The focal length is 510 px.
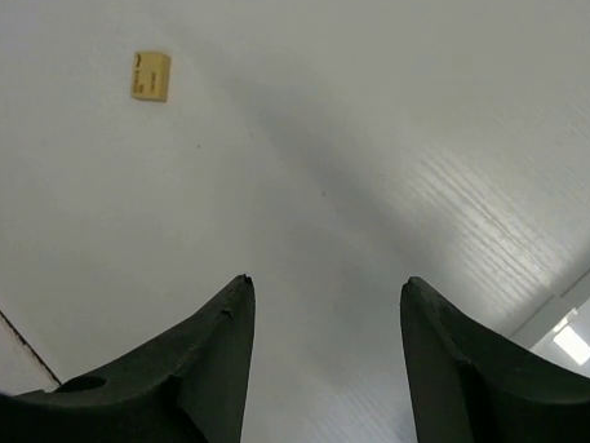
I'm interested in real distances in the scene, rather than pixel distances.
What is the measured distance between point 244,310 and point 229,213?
0.224 meters

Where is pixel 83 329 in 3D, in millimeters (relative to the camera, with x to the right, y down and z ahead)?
(-153, 79, 383)

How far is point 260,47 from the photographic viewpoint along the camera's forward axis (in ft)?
1.136

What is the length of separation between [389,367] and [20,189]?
0.301 m

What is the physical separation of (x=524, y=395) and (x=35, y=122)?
41.0cm

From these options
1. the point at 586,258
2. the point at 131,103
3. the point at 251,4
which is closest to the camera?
the point at 586,258

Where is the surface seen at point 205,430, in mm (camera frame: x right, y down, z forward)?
(-16, 37, 91)

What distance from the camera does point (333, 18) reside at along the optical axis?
33.3cm

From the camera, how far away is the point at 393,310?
0.323 m

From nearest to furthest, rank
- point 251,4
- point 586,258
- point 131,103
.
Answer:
point 586,258 → point 251,4 → point 131,103

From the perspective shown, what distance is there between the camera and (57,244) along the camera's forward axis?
0.388 metres

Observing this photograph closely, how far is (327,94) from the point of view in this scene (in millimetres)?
334

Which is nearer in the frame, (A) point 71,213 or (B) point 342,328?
(B) point 342,328

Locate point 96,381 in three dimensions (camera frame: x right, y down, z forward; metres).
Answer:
(-0.030, 0.024, 0.079)

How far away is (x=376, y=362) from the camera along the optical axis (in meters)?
0.326

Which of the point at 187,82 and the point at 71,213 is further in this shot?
the point at 71,213

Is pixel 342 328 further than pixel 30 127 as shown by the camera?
No

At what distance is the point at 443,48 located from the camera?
0.314 metres

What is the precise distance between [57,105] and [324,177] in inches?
8.29

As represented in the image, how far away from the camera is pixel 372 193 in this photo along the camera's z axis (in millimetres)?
326

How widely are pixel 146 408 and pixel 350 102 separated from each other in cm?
28.9

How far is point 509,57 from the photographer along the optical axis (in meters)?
0.303

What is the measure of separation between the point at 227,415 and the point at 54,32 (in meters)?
0.371
